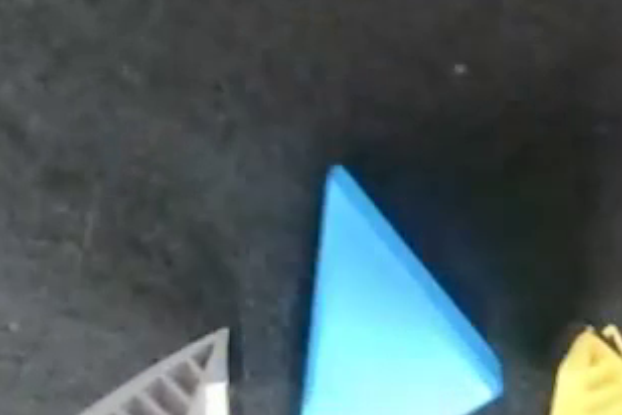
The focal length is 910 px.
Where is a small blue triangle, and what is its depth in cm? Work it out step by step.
Position in the image: (375, 341)
Edge pixels: (307, 337), (495, 356)
Apparent span = sqrt((495 - 307)^2 + (356 - 337)^2) = 189 px
Actual span ≈ 2.4 cm
Distance from the camera = focal length * actual span / apparent span = 910 * 2.4 / 189 = 11.6 cm
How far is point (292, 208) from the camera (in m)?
0.11
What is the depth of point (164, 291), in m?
0.12
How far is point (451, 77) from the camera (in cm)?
10.4
